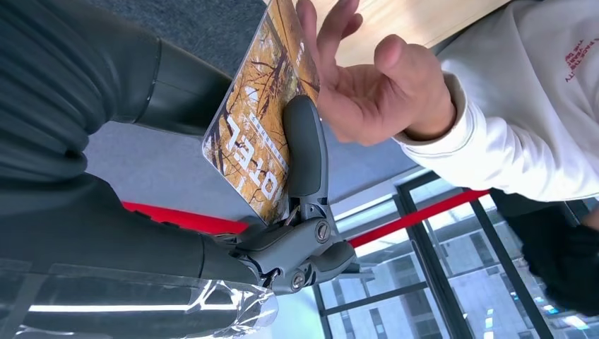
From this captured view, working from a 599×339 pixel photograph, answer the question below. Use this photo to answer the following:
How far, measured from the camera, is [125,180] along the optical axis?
1966 millimetres

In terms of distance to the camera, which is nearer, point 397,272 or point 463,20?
point 463,20

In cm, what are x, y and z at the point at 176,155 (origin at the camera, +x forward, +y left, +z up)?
(189.2, 76.3, 11.7)

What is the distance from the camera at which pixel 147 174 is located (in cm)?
197.8

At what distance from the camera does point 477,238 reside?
270.8cm

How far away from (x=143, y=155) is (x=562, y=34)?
1883mm

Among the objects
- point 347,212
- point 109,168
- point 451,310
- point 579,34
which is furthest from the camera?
point 347,212

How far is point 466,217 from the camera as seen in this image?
2.777 m

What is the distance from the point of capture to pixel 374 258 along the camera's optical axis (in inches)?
121.90

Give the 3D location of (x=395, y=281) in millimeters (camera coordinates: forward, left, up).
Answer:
(2917, -937, -1038)

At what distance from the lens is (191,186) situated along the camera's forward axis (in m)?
2.296

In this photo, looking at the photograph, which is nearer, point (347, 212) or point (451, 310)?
point (451, 310)

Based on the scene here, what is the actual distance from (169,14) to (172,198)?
1541 millimetres

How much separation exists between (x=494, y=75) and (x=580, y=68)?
0.122m

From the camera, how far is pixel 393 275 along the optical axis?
2.952 meters

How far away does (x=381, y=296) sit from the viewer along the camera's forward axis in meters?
2.948

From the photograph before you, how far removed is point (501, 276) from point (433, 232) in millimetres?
631

